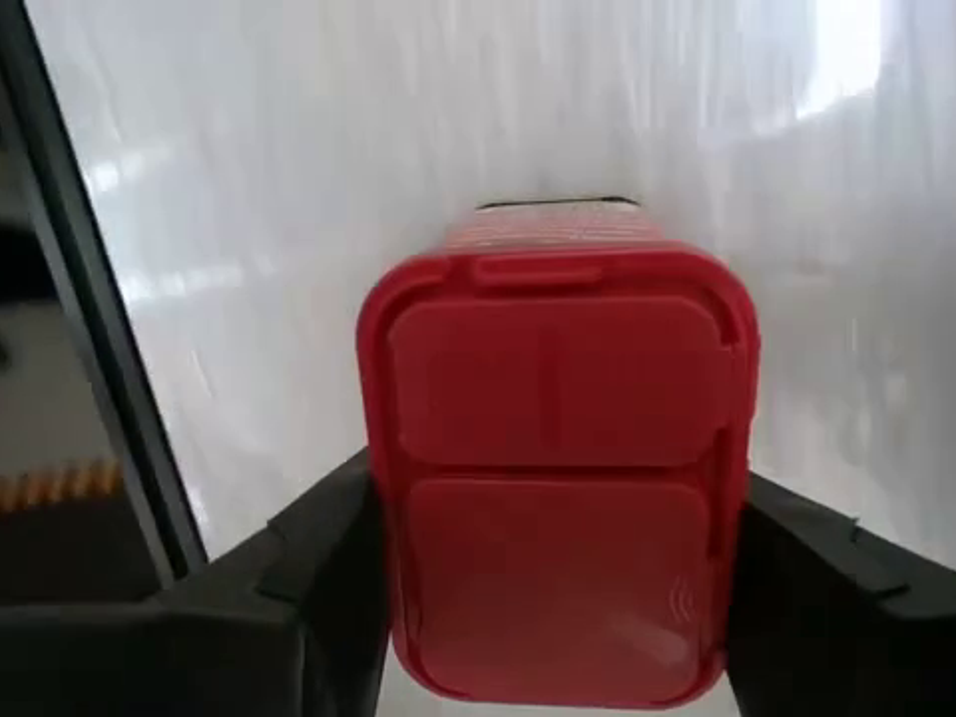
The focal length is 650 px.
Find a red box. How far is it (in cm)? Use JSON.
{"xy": [560, 335], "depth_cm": 7.3}
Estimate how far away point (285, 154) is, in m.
0.167
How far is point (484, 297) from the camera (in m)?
0.074
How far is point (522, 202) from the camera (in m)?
0.157
